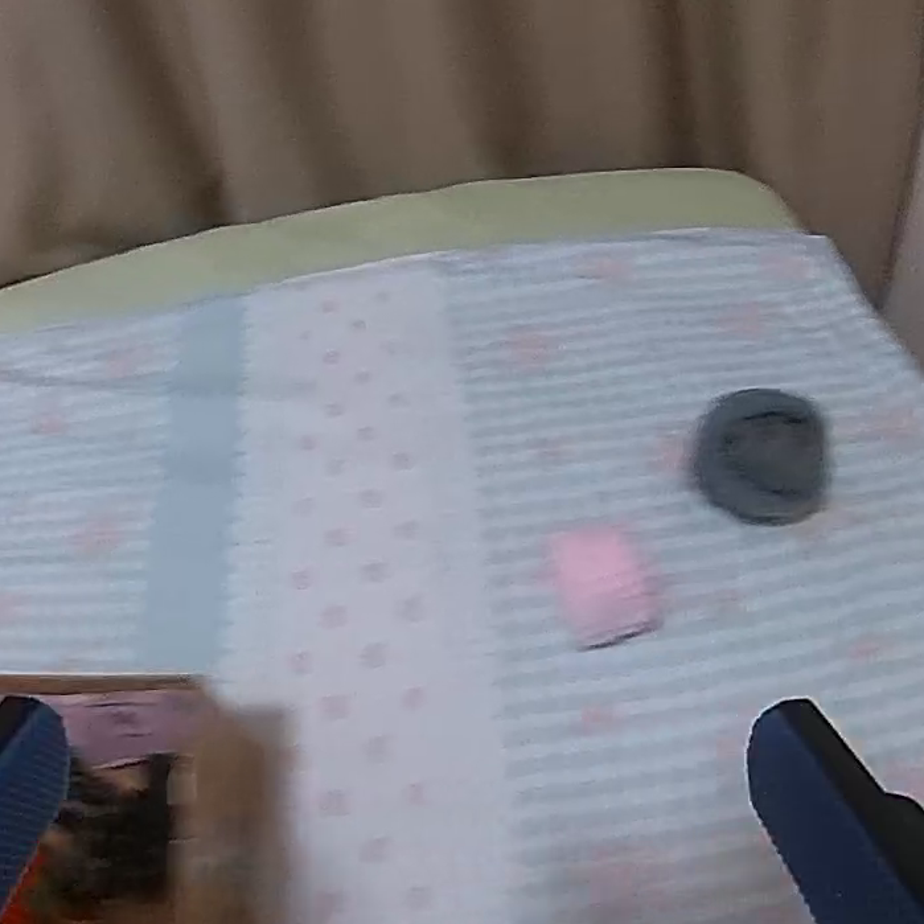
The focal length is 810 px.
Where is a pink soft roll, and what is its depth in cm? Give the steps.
Pixel: (602, 588)
Edges: (587, 527), (620, 642)
Apparent size = √((620 - 587)² + (642 - 527)²) = 120 px
Actual size ≈ 7.0 cm
Distance from the camera = focal length · actual size / apparent size = 810 · 7.0 / 120 = 47.2 cm
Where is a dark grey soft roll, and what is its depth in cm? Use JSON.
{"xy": [763, 455], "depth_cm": 46.4}
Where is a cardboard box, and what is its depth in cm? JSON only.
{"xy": [241, 845], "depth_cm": 41.0}
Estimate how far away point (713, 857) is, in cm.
37.9
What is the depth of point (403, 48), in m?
0.741
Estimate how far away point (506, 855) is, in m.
0.407
